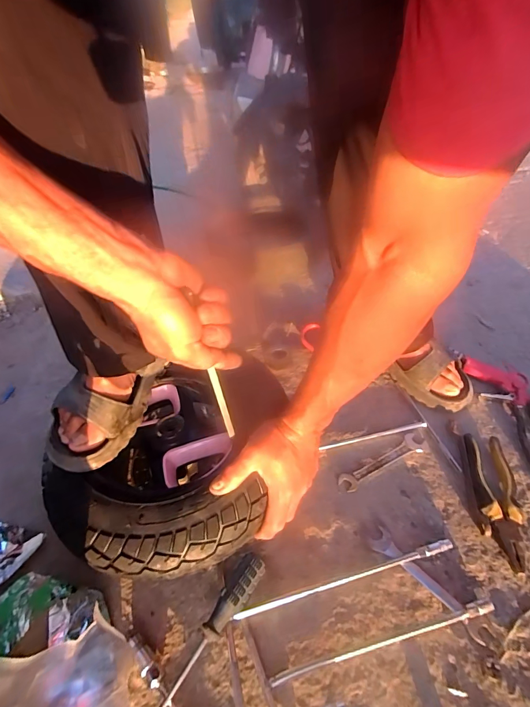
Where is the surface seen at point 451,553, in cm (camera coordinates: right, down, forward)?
(23.9, 25.7, 48.2)

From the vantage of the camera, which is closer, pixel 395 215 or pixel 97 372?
pixel 395 215

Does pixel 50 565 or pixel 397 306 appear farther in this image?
pixel 50 565

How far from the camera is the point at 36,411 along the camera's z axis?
688 millimetres

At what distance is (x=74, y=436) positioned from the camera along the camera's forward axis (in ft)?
1.588

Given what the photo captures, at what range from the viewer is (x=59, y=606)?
449 millimetres

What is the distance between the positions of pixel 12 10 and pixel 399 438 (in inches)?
25.45

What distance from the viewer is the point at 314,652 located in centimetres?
41.2

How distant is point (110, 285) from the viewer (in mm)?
295

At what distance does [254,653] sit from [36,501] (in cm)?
36.7

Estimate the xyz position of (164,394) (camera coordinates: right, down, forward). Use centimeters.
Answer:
(-16.2, 6.6, 60.3)

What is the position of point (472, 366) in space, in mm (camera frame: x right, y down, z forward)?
(384, 24, 696)

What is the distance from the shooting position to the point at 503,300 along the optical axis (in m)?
0.889

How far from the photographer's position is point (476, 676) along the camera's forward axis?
1.290 feet

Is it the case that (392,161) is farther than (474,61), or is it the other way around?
(392,161)

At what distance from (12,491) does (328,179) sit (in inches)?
26.30

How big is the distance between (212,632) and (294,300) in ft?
2.445

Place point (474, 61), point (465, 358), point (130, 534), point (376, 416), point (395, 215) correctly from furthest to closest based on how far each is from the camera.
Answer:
point (465, 358), point (376, 416), point (130, 534), point (395, 215), point (474, 61)

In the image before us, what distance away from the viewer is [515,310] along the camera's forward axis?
2.822 feet

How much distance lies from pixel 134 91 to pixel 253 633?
619 millimetres

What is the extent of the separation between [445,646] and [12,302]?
1.090 meters

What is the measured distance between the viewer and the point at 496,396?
2.145 ft

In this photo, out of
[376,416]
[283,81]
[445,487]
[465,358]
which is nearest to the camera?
[445,487]
